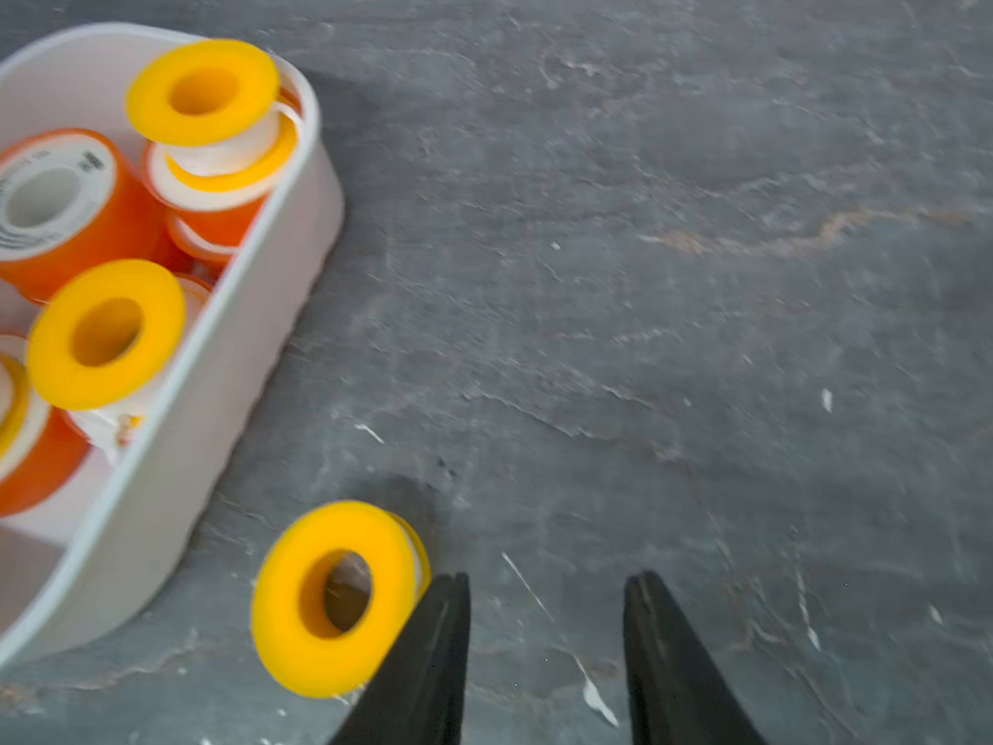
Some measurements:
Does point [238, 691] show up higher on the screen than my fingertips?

no

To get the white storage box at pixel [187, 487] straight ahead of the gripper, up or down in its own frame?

down

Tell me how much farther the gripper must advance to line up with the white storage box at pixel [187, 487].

83 mm

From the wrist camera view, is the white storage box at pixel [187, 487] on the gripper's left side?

yes

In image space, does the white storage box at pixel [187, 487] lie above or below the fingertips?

above

